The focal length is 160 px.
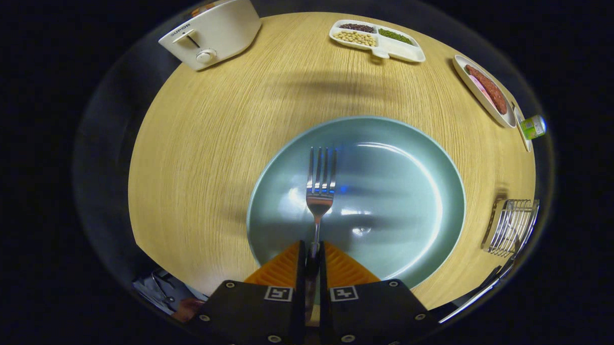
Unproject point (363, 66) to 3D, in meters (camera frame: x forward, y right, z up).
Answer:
(0.174, 0.076, 0.173)

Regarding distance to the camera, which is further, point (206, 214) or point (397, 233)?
point (206, 214)

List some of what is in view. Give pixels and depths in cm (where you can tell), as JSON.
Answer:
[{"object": "steel fork", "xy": [320, 187], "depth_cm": 14.9}, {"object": "pale blue-green plate", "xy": [419, 156], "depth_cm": 13.5}, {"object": "white toaster", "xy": [213, 32]}, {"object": "round wooden table", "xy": [213, 141], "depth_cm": 18.6}, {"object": "small green-and-white bottle", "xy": [534, 126]}, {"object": "wire cutlery holder", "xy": [512, 226]}]

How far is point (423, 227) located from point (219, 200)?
0.23m

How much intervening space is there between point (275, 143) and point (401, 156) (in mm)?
130

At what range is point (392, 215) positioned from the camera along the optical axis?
14.1 cm

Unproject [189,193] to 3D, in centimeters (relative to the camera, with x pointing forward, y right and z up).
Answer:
(18.2, -16.0, -3.1)

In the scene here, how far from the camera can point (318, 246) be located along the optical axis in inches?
5.12

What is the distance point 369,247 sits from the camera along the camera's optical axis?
14.1cm

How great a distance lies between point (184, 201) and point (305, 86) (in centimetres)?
24.0

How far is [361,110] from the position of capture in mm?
166

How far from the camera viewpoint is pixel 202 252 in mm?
171

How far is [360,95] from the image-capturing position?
6.65 inches

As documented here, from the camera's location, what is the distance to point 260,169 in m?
0.17

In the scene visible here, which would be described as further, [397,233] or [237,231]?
[237,231]

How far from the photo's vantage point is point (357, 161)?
5.88 inches

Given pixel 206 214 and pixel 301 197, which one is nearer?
pixel 301 197

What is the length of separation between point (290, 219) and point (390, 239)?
0.10 metres
